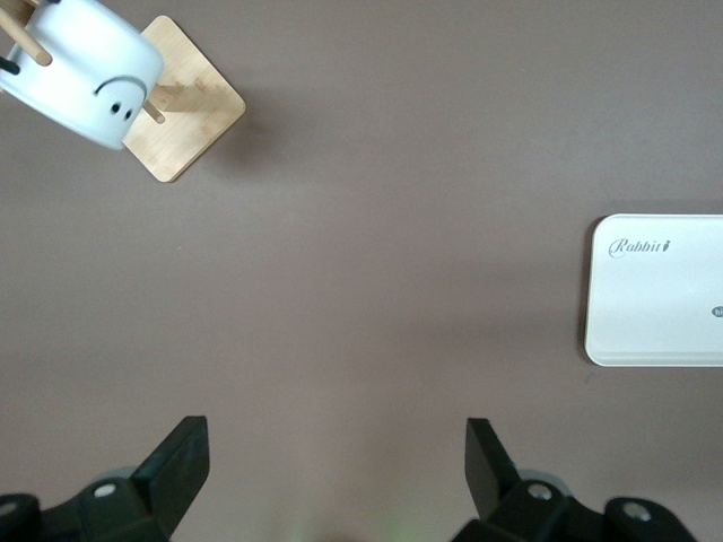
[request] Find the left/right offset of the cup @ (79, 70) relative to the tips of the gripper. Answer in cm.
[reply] 19.8 cm to the left
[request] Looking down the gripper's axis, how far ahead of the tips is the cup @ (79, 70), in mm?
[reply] 169 mm
